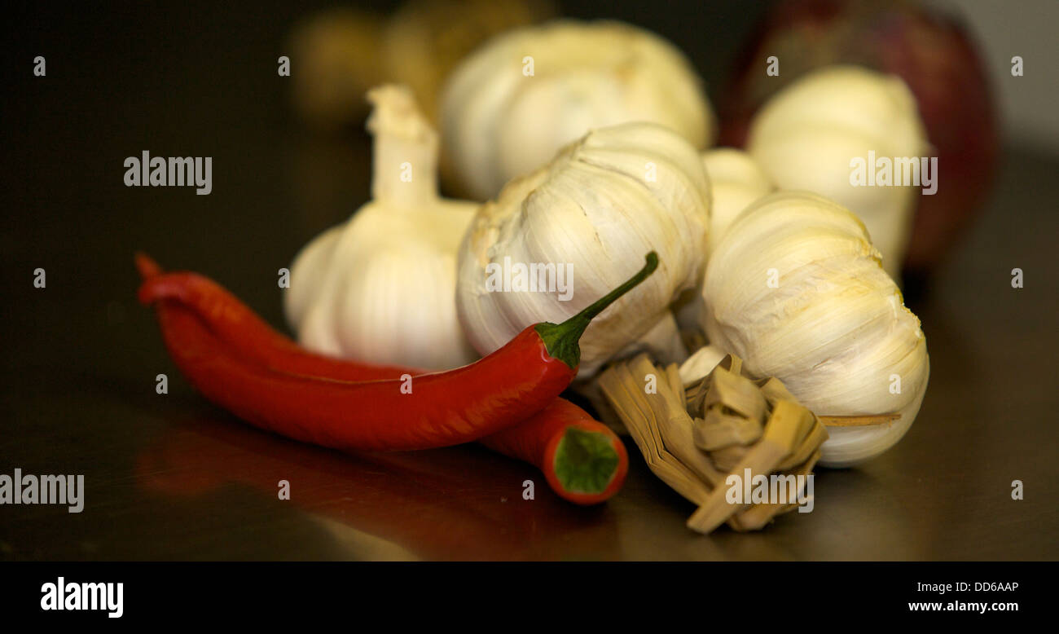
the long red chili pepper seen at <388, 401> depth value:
34 centimeters
